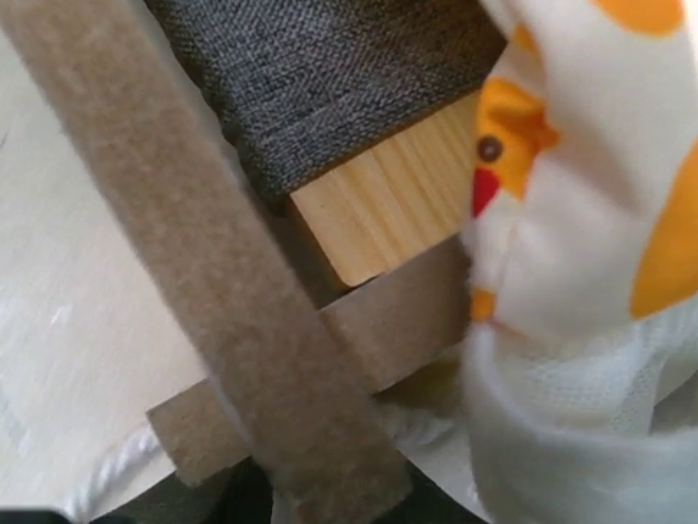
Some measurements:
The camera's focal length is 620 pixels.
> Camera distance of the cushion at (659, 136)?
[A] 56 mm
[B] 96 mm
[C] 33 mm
[A] 56 mm
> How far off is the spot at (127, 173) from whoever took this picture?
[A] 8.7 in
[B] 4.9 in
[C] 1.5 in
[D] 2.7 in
[D] 2.7 in
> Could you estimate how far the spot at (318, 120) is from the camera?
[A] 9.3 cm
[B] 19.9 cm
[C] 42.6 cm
[A] 9.3 cm
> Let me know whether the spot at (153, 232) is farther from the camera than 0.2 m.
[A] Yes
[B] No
[B] No
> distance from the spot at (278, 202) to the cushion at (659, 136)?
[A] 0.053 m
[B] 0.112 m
[A] 0.053 m
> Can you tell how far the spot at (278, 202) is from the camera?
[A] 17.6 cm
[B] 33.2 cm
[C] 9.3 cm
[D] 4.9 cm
[C] 9.3 cm
